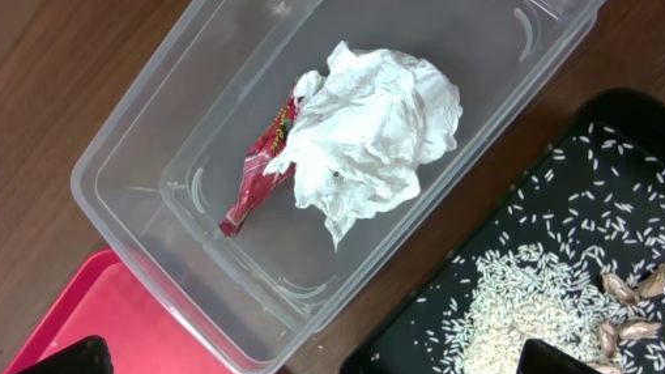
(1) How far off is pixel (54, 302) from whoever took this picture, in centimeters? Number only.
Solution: 38.3
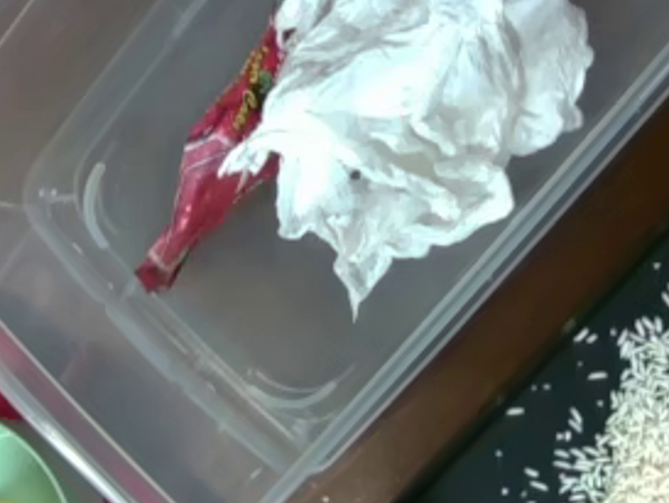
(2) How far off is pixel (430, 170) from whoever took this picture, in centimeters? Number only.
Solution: 29.5
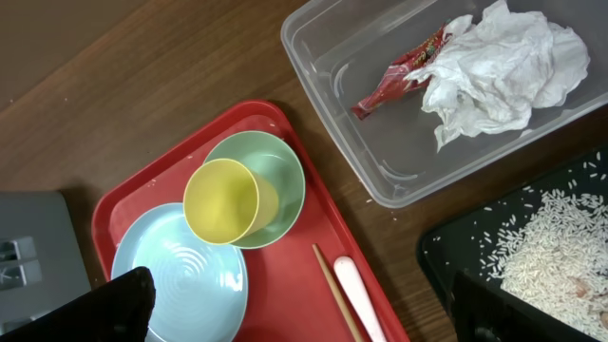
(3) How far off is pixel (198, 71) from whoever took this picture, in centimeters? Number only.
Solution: 40.5
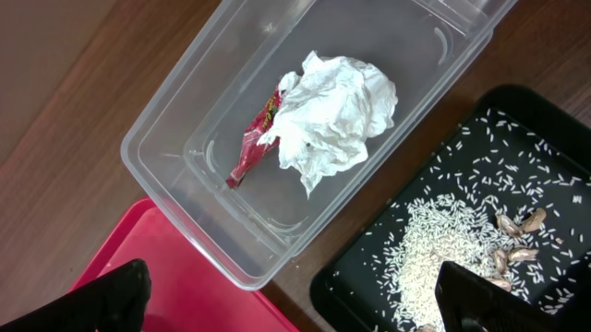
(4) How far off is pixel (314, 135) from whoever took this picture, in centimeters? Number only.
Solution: 29.9
